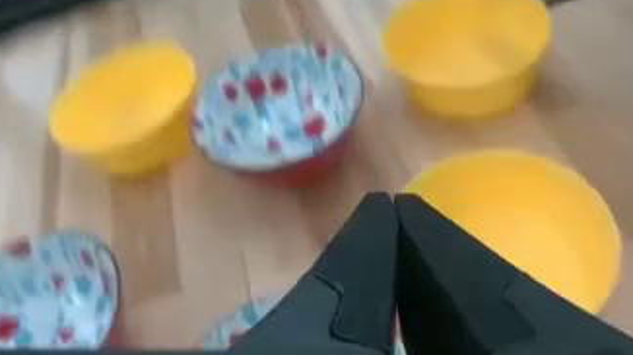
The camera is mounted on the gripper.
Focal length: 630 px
Which side of the image would the small round bowl at (278, 105) move toward on its way to the top yellow bowl at (468, 35), the left or the right? Answer in JSON.

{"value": "right"}

If the small round bowl at (278, 105) marks the destination, how far should the yellow mini bowl at (119, 121) travel left/right, up/down and forward/back as the camera sees it? Use centimeters. No need to be exact. Use signs: + is left and up and forward. Answer in JSON.

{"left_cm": -13, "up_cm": 1, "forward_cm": -3}

Which direction in the image, down or up, should the top yellow bowl at (468, 35) be moved toward the yellow mini bowl at (119, 121)? Answer in JSON.

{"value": "down"}

